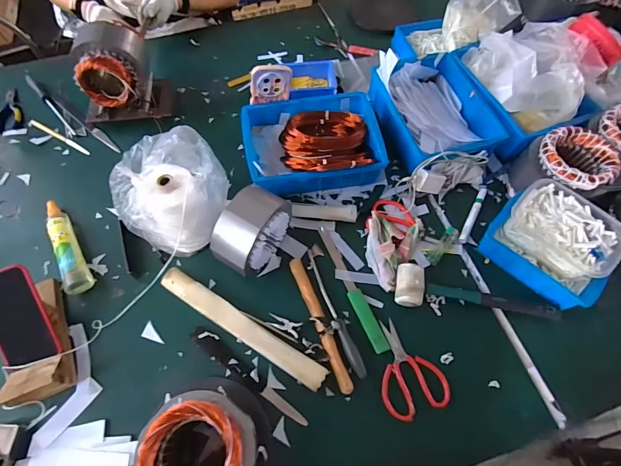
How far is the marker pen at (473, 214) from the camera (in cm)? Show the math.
Edges: (485, 185), (460, 243)
Actual size across the view ≈ 13.0 cm
Size in the image = √((485 - 460)² + (243 - 185)²) = 63 px
Focal length ≈ 360 px
Distance from the camera = focal length × actual size / size in the image = 360 × 13.0 / 63 = 74.3 cm
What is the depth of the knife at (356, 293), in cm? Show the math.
Edges: (321, 227), (384, 353)
Actual size across the view ≈ 26.5 cm
Size in the image = √((384 - 321)² + (353 - 227)²) = 141 px
Distance from the camera = focal length × actual size / size in the image = 360 × 26.5 / 141 = 67.7 cm
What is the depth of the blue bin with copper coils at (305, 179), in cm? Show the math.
Edges: (244, 154), (382, 134)
Actual size across the view ≈ 30.2 cm
Size in the image = √((382 - 244)² + (154 - 134)²) = 139 px
Distance from the camera = focal length × actual size / size in the image = 360 × 30.2 / 139 = 78.2 cm
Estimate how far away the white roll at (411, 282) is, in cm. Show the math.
Edges: (409, 262), (409, 307)
Actual size across the view ≈ 8.3 cm
Size in the image = 307 - 262 = 45 px
Distance from the camera = focal length × actual size / size in the image = 360 × 8.3 / 45 = 66.4 cm
